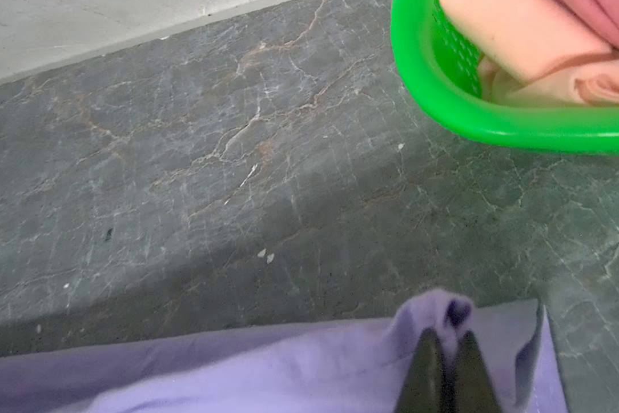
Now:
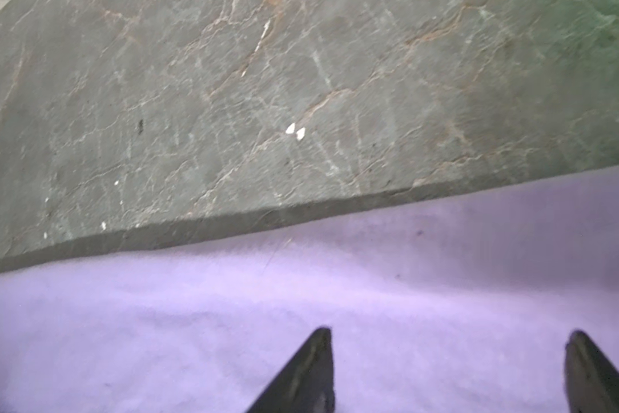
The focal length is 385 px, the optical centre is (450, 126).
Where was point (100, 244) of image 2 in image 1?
[30, 348]
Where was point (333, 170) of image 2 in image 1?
[294, 290]
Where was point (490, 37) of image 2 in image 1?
[422, 206]
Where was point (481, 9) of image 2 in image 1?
[418, 186]
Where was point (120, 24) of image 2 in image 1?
[107, 140]
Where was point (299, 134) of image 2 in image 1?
[269, 258]
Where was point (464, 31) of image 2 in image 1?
[405, 199]
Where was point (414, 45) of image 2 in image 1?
[369, 203]
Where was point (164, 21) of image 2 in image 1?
[155, 146]
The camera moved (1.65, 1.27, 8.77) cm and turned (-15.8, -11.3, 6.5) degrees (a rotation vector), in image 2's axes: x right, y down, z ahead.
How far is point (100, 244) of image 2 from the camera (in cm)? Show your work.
Match in image 1: (30, 348)
Lens distortion: small, but non-square pixels can throw off triangulation
Depth: about 24.5 cm
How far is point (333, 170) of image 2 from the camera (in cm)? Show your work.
Match in image 1: (294, 290)
Lens distortion: small, but non-square pixels can throw off triangulation
Depth: about 18.0 cm
